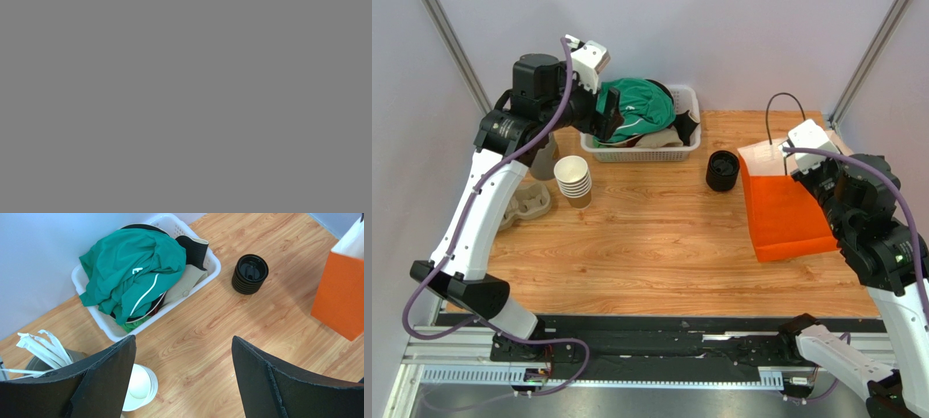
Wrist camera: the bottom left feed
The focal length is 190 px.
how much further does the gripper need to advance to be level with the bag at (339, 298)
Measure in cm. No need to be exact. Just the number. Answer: 21
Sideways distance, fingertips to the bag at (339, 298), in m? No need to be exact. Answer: 0.34 to the right
